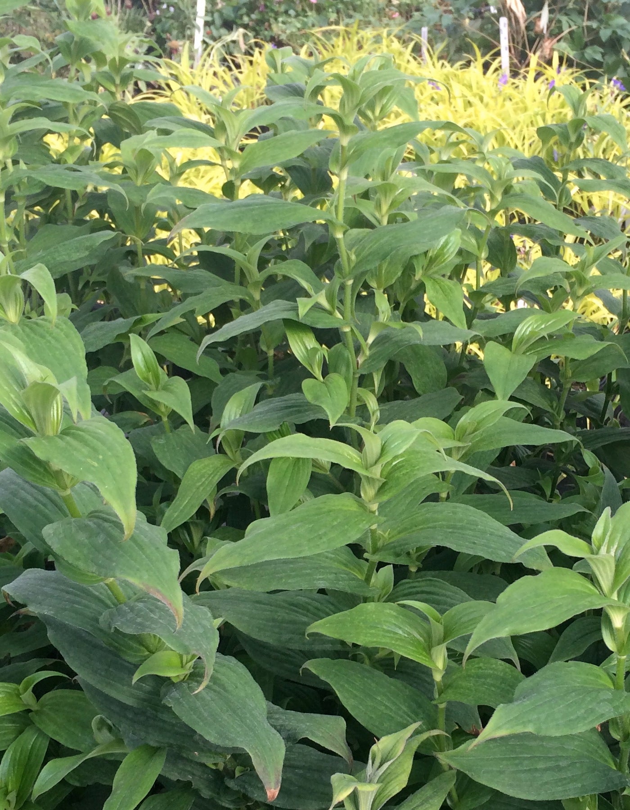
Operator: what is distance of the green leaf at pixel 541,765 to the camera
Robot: about 92.7 centimeters
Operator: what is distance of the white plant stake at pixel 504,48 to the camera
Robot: about 409.5 centimeters
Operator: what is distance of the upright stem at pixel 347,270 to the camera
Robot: about 114.5 centimeters
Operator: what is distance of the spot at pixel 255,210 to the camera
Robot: about 111.1 centimeters
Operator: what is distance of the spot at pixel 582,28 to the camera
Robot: about 475.0 centimeters
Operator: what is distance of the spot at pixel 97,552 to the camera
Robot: about 87.6 centimeters
